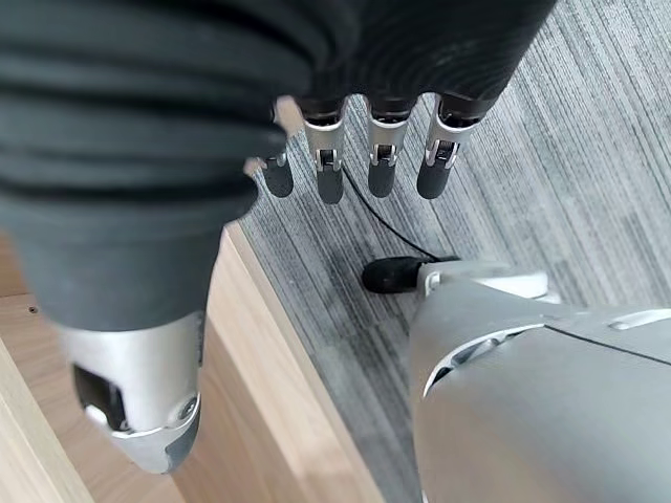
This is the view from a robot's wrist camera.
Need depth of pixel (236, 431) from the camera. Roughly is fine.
approx. 62 cm
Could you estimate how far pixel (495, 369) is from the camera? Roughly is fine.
approx. 14 cm
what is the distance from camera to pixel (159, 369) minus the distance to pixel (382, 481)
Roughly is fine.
approx. -60 cm
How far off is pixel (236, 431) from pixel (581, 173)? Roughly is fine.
approx. 75 cm
